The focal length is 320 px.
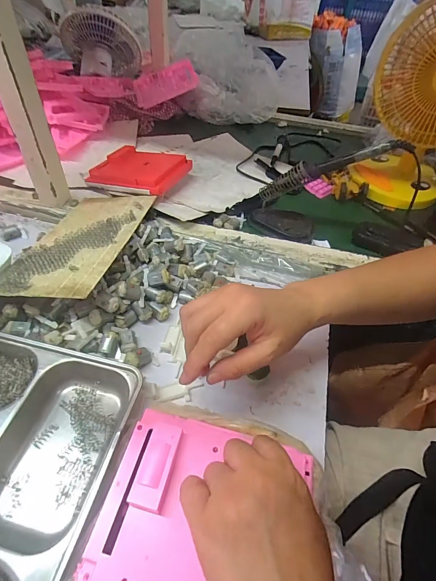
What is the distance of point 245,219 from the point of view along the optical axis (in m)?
0.564

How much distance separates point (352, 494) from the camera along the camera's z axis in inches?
13.96

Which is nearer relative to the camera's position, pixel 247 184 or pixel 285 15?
pixel 247 184

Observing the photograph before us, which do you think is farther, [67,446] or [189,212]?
[189,212]

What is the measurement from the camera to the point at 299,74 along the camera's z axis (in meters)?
1.157

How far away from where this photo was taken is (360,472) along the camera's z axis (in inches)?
14.60

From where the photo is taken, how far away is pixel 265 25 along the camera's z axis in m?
1.489

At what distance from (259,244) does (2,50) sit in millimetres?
410

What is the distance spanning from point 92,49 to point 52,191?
607mm

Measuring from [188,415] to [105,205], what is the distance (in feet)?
1.278

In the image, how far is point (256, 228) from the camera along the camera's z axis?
56.0 centimetres

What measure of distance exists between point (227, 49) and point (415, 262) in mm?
904

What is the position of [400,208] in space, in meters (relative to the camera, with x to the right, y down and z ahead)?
(0.360, -0.162, 0.638)

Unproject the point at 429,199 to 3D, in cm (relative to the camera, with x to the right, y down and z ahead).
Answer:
(41.7, -18.0, 63.9)

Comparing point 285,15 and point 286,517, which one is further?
point 285,15

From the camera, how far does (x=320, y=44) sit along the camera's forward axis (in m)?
1.550

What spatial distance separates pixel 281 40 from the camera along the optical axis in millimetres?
1517

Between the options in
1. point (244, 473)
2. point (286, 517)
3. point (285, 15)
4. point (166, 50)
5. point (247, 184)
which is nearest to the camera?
point (286, 517)

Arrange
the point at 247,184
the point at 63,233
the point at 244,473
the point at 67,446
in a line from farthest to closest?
the point at 247,184, the point at 63,233, the point at 67,446, the point at 244,473

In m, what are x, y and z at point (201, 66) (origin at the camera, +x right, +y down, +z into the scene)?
(-0.044, -0.607, 0.871)

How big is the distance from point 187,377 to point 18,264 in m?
0.290

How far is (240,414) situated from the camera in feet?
1.170

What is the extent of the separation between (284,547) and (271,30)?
6.346ft
